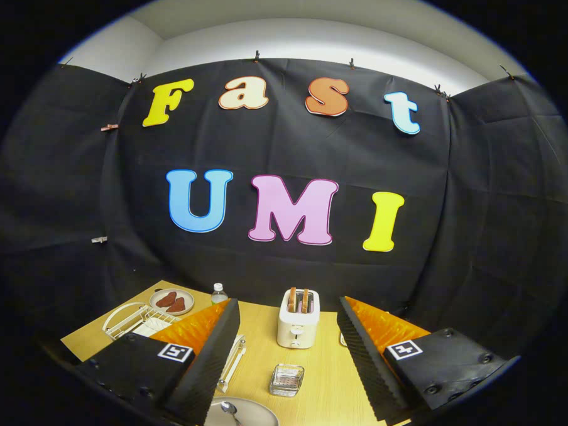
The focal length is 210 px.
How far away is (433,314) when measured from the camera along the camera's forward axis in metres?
0.749

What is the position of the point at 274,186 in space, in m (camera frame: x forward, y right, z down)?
(0.871, -0.042, -0.131)

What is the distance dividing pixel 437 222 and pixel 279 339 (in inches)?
37.60

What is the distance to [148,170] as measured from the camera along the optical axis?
0.903 m

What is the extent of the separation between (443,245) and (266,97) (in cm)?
122.0

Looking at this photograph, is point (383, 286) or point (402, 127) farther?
point (383, 286)

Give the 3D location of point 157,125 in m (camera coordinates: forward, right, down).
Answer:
(0.879, -0.700, -0.557)

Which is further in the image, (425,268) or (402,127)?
(425,268)

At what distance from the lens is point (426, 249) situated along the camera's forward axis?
0.868m

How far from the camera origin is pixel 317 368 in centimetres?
45.5

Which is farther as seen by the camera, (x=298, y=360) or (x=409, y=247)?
(x=409, y=247)

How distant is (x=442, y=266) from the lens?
31.44 inches

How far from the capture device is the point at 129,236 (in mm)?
936

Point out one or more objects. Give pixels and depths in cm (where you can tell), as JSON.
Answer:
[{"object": "small clear glass dish", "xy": [286, 379]}, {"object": "white toaster", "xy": [299, 318], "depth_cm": 54.4}, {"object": "white wire dish rack", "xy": [132, 320]}, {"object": "spoon", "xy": [232, 410]}, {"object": "small clear bottle", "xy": [219, 293]}]

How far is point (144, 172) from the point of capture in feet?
2.967

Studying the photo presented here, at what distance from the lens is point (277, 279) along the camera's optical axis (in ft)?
2.973

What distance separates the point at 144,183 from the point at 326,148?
37.12 inches

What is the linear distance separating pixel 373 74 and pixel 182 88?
105.2 cm
